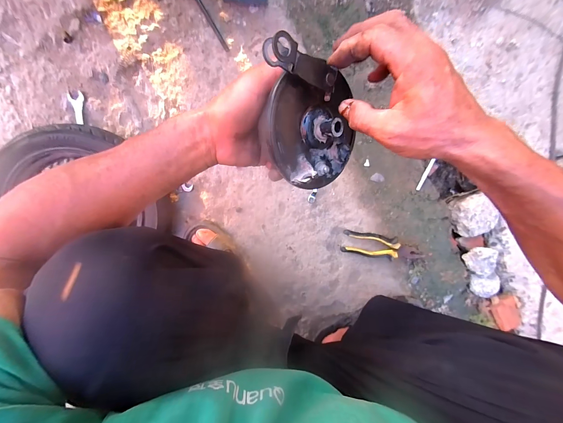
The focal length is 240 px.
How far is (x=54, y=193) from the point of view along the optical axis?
0.215 metres

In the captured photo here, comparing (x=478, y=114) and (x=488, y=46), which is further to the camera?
(x=488, y=46)

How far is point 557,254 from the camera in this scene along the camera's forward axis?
0.210 meters

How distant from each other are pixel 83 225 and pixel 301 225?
424mm

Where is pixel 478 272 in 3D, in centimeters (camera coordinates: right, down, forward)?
(47.9, 14.8, 57.7)

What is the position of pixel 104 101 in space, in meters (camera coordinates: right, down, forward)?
(-0.409, -0.254, 0.549)

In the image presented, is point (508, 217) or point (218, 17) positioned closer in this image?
point (508, 217)

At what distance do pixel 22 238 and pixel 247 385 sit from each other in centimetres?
23.6

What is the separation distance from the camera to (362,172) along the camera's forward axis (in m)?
0.560

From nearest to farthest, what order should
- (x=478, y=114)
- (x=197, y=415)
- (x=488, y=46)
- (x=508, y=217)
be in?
(x=197, y=415), (x=478, y=114), (x=508, y=217), (x=488, y=46)

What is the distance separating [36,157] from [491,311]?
1.115 meters

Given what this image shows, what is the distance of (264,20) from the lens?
20.17 inches

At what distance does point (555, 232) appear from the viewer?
197mm

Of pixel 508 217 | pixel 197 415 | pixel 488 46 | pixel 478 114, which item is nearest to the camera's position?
pixel 197 415

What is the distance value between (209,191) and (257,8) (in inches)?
16.08

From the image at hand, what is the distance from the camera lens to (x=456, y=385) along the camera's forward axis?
0.892ft

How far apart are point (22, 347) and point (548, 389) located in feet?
1.363

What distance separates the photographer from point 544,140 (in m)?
0.551

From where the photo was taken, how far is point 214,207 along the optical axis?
581 mm

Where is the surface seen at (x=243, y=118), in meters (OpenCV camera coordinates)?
(-0.037, -0.090, 0.229)

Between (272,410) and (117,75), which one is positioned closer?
(272,410)

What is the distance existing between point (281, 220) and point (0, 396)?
478mm

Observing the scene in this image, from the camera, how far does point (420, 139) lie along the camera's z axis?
20.0 cm
